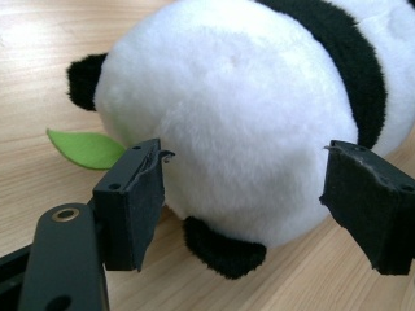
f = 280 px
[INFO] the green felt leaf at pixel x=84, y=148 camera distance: 18 centimeters
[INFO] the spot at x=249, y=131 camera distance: 12 centimeters
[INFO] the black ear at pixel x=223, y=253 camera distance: 14 centimeters
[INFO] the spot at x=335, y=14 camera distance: 14 centimeters
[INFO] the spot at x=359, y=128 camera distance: 15 centimeters
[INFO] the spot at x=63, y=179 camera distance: 17 centimeters
